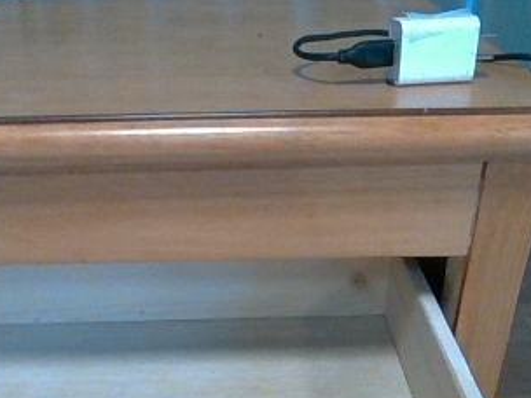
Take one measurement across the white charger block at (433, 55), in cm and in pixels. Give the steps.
Physical span ~ 3.8 cm
Opposite edges: (432, 14), (435, 82)
Span in the image = sqrt((435 - 432)**2 + (82 - 14)**2) = 68 px
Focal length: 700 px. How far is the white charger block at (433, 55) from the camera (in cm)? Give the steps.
Distance = focal length * physical span / span in the image = 700 * 3.8 / 68 = 39.1 cm
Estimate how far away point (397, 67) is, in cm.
40.7
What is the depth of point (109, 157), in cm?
36.7
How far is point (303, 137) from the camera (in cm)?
36.4
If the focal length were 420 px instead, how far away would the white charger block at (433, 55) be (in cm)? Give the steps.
Distance = focal length * physical span / span in the image = 420 * 3.8 / 68 = 23.5 cm
